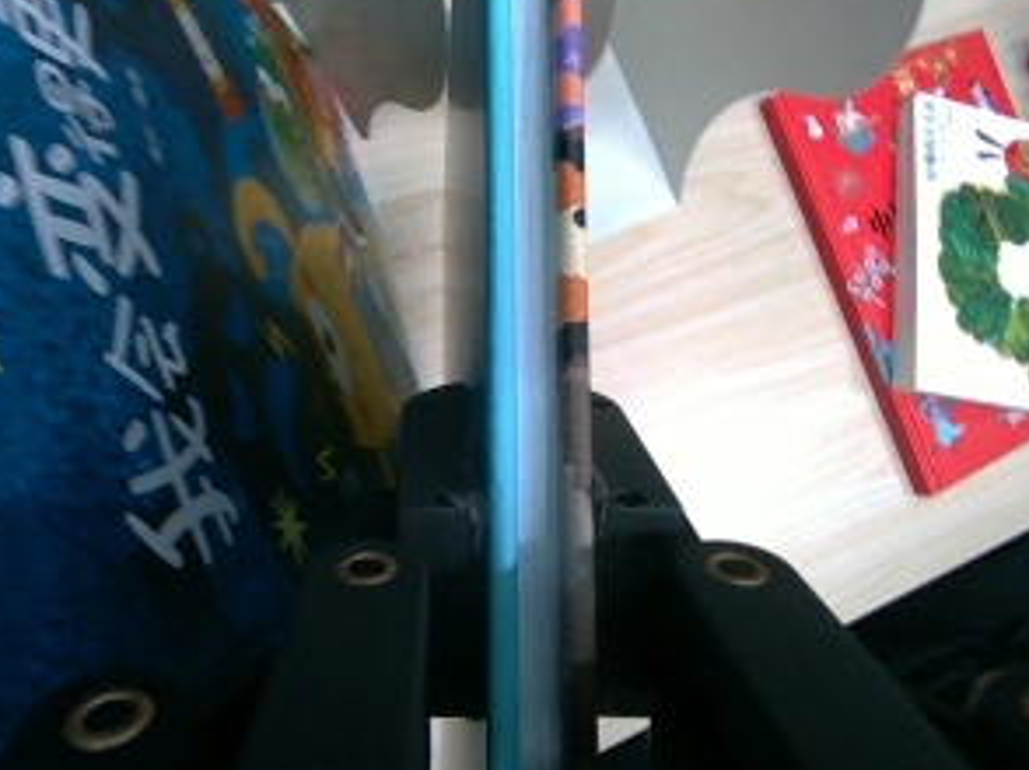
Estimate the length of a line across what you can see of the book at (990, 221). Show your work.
True size ≈ 17.9 cm
Endpoints: (990, 113), (990, 404)
Apparent size = 404 − 113 = 291 px
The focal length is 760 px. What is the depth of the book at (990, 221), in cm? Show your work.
Distance from the camera = focal length × true size / apparent size = 760 × 17.9 / 291 = 46.7 cm
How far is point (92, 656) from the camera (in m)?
0.102
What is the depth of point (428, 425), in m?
0.102
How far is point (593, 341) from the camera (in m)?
0.395
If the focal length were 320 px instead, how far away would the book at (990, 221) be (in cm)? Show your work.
Distance from the camera = focal length × true size / apparent size = 320 × 17.9 / 291 = 19.7 cm
